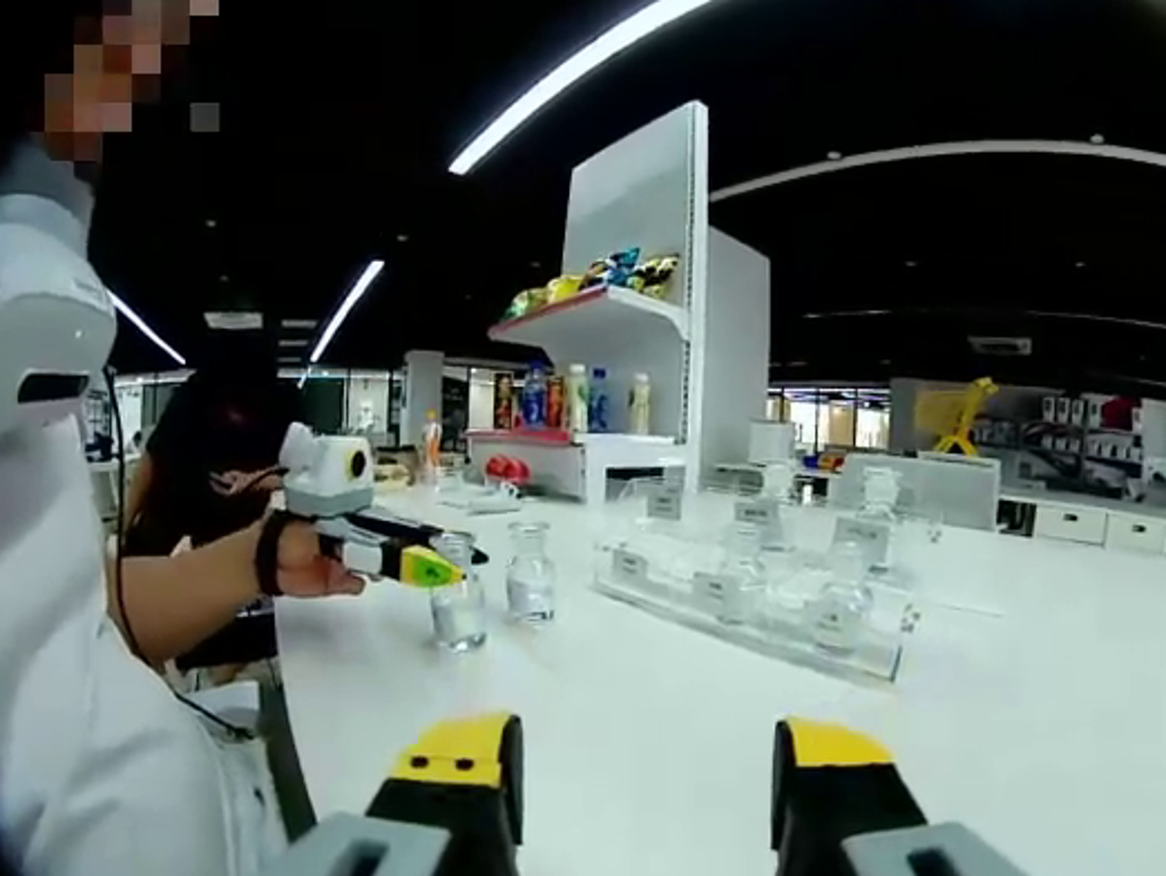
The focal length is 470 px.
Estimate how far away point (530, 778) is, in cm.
20.8
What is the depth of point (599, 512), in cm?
103.2
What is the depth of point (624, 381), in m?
1.431
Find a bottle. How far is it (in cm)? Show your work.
Location: (530, 570)
Edge pixels: (531, 521), (531, 620)
Apparent size = 620 - 521 = 99 px
Real size ≈ 9.0 cm
Distance = focal length * real size / apparent size = 470 * 9.0 / 99 = 42.7 cm
